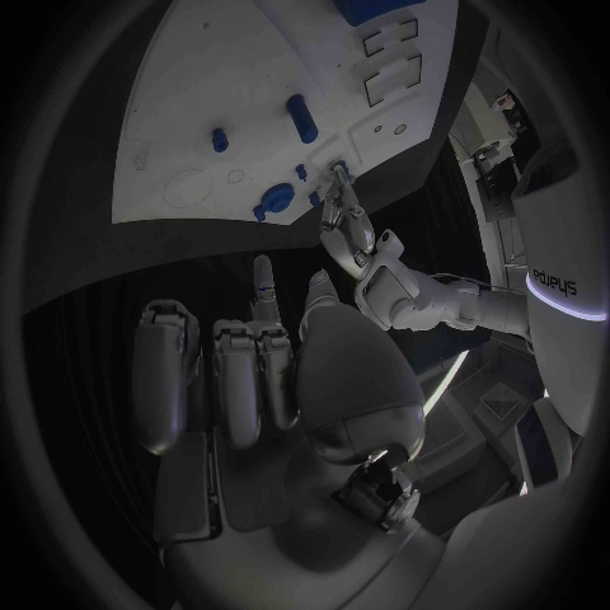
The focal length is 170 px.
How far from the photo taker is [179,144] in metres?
0.096

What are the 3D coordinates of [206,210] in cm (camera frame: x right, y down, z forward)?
(-14.2, -11.4, 22.0)

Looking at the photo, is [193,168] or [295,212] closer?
[193,168]

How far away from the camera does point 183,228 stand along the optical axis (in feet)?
0.750

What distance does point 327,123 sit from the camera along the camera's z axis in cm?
16.5

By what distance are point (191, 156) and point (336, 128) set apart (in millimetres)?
178

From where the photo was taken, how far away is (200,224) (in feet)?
0.810

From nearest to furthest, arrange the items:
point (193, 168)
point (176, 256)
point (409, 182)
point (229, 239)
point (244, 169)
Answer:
1. point (193, 168)
2. point (244, 169)
3. point (176, 256)
4. point (229, 239)
5. point (409, 182)

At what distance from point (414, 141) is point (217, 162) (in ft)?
1.163

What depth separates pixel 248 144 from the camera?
0.140 metres

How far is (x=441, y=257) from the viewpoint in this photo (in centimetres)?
110.3

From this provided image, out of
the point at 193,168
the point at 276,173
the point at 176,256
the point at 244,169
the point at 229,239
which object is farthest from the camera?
the point at 229,239

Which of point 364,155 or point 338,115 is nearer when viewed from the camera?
point 338,115

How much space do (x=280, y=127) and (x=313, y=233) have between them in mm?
505

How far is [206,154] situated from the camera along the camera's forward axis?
12.3 centimetres

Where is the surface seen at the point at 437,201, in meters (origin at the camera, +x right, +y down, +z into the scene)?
(1.124, -0.680, 1.037)

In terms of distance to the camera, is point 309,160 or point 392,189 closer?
point 309,160

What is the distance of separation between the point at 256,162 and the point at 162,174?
0.354 ft

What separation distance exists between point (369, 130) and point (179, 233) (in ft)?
1.054

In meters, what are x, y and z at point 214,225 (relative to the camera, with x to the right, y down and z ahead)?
(-0.158, -0.115, 0.275)

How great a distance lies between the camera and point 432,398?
117.4 cm

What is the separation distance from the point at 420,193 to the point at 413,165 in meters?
1.079

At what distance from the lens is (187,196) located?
0.172 metres
